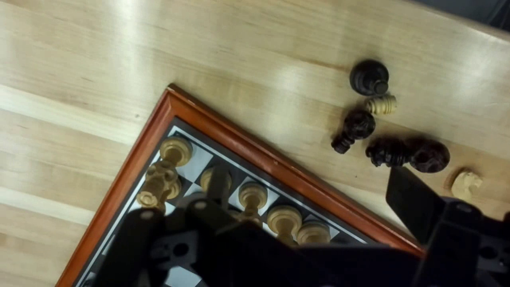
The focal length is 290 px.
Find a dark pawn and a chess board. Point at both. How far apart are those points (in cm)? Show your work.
Dark pawn: pixel (370, 78), depth ≈ 24.5 cm
Chess board: pixel (171, 99), depth ≈ 26.7 cm
Gap across the image ≈ 17.3 cm
Depth gap = 26.7 - 24.5 = 2.2 cm
Distance = √(gap across the image² + depth gap²) = √(17.3² + 2.2²) = 17.4 cm
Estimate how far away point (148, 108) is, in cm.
28.9
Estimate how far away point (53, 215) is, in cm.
36.3
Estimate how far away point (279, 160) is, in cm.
29.1
